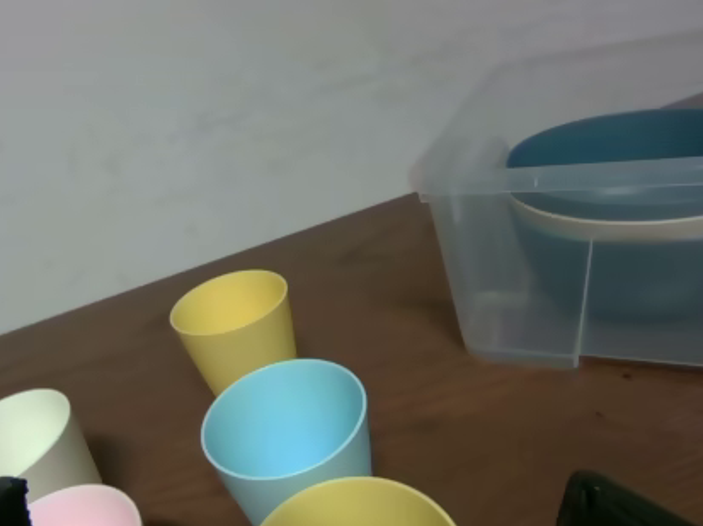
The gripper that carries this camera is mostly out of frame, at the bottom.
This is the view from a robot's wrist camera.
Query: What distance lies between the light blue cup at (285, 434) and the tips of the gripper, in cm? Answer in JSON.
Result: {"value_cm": 20.4}
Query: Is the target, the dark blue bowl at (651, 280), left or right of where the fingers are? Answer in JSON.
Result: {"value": "right"}
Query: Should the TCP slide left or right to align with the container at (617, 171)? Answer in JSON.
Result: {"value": "right"}
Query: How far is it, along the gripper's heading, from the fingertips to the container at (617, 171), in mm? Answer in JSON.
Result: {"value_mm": 189}
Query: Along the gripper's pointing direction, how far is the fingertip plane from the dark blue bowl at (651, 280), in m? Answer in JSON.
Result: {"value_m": 0.194}
